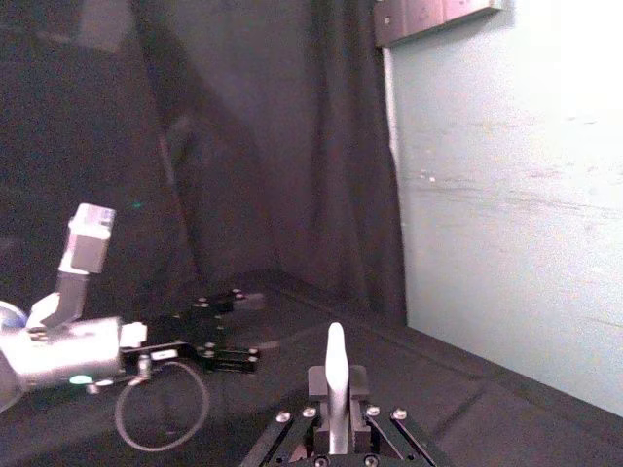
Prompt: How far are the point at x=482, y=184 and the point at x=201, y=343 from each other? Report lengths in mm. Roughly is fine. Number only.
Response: 622

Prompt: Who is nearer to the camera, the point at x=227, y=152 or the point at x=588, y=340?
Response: point at x=588, y=340

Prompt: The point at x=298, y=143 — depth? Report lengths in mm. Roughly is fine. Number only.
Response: 876

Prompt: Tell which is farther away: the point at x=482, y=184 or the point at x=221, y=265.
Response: point at x=221, y=265

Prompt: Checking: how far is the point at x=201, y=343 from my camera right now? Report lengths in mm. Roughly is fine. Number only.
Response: 384

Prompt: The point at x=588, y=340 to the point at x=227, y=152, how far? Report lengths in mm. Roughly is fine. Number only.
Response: 779

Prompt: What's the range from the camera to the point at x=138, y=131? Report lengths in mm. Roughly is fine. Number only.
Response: 740

